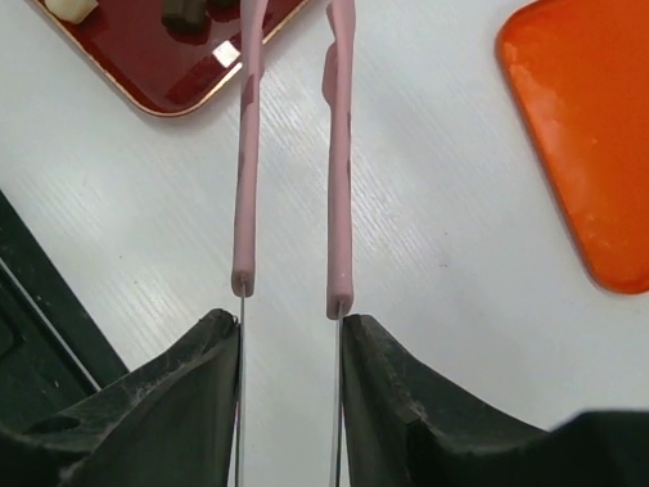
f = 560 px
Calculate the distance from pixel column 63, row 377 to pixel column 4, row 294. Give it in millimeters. 63
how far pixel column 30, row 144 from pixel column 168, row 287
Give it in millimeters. 124
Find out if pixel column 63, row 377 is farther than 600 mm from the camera No
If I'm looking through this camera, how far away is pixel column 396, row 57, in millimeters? 346
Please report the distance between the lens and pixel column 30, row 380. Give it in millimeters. 329
